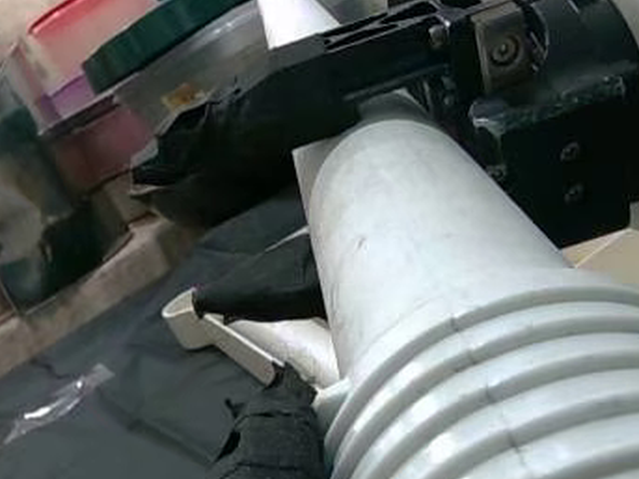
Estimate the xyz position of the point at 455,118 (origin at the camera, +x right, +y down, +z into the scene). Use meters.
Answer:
(0.027, -0.024, 0.155)

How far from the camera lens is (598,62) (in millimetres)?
146

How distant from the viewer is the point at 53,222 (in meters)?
1.12

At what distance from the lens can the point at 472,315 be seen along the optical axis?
74 mm

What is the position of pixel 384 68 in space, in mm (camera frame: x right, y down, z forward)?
(13, -33, 152)

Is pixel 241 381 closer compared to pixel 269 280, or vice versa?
pixel 269 280

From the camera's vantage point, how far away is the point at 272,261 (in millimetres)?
192

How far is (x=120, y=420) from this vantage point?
0.52m

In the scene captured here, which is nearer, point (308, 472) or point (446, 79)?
point (308, 472)

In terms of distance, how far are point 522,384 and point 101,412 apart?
52.7cm

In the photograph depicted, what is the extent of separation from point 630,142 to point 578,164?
1.1 centimetres

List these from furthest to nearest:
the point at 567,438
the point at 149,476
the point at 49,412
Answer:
the point at 49,412
the point at 149,476
the point at 567,438

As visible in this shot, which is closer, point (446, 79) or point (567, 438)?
point (567, 438)

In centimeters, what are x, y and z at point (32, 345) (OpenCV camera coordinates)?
(-39.7, 14.6, 102.1)

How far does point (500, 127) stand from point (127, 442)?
0.41 meters

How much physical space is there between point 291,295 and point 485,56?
70 mm

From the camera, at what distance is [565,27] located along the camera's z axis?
14.8 centimetres

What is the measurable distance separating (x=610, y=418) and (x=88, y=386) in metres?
0.59

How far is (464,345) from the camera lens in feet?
0.23

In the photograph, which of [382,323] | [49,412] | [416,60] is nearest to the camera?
[382,323]

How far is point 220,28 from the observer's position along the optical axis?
887mm

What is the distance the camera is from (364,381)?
0.08m

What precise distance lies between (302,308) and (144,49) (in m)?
0.82
